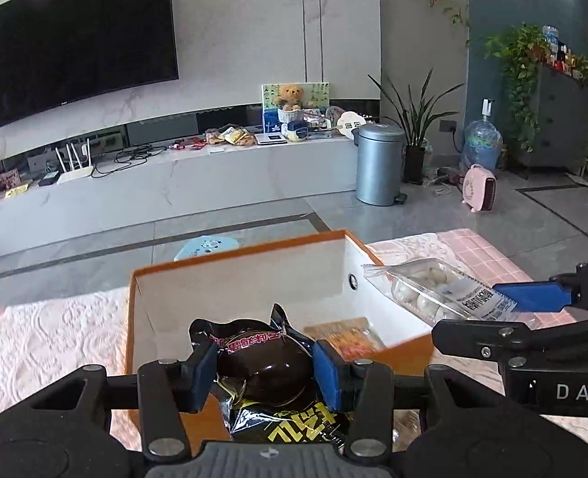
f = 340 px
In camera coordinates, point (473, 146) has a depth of 2151 mm.
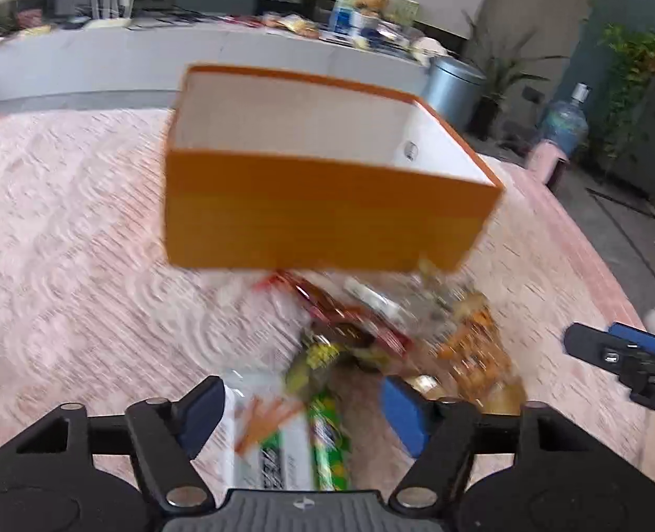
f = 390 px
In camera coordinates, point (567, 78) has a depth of 1979 mm.
